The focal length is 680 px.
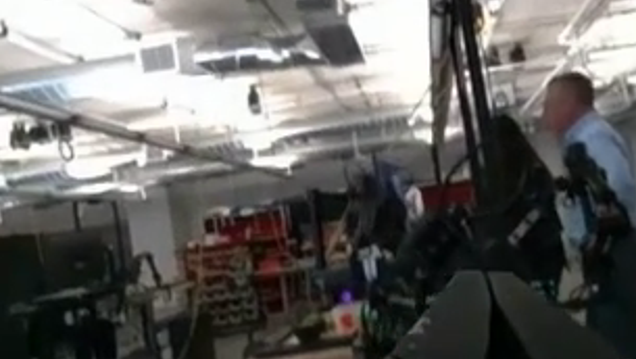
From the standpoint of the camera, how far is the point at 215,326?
565.9 cm

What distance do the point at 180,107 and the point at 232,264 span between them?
136.4 centimetres

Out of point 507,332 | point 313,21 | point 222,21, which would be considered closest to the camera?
point 507,332

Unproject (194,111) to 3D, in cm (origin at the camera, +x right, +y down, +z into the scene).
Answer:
(-98.6, -55.8, 584.3)

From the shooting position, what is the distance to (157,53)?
544.1 cm

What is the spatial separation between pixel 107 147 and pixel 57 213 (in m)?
0.663

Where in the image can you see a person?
(614, 155)

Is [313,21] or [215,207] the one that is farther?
[215,207]

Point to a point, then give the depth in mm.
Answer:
(486, 355), 76 mm

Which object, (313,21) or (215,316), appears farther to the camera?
(215,316)

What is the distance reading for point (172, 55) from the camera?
5451 mm

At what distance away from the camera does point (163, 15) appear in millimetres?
5194

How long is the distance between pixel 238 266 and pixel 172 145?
1.147m

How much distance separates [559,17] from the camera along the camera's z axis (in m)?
5.289

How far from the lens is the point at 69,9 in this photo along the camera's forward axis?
16.373 feet

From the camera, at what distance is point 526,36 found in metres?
5.365

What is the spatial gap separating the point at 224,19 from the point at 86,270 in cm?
229.1

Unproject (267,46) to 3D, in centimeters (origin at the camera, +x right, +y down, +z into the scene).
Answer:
(-37.4, -104.8, 551.4)

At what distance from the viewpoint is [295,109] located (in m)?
5.731
